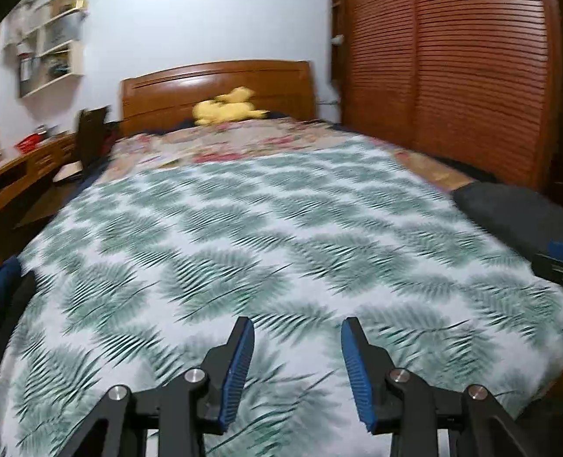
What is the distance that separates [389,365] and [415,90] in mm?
1292

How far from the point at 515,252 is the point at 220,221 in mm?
604

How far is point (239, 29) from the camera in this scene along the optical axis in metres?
1.592

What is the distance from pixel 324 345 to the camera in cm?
25.8

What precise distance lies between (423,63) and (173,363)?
1.331m

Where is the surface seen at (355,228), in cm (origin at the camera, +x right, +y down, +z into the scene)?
(14.0, 0.0, 49.6)

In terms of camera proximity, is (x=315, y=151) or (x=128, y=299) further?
(x=315, y=151)

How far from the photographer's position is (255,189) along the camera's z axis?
70.1cm

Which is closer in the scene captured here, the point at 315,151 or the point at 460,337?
the point at 460,337

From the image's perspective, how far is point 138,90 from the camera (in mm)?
1542

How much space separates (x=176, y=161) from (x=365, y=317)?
39.57 inches

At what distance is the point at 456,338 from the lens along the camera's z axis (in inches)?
9.38

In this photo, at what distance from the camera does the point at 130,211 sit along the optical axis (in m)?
0.610

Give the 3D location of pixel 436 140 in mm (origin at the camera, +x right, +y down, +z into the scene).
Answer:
(649, -394, 965)

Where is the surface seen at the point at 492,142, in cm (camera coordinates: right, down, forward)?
(72.5, -32.9, 69.0)

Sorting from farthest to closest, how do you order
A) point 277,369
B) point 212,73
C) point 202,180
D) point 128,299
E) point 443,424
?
point 212,73
point 202,180
point 128,299
point 277,369
point 443,424

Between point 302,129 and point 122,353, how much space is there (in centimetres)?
153.9

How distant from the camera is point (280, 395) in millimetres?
207

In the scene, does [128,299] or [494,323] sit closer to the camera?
[494,323]

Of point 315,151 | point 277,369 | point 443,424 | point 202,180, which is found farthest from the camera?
point 315,151

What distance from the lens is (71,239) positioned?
1.653 feet

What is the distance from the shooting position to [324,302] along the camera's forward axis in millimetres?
323

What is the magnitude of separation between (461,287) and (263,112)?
5.263 ft
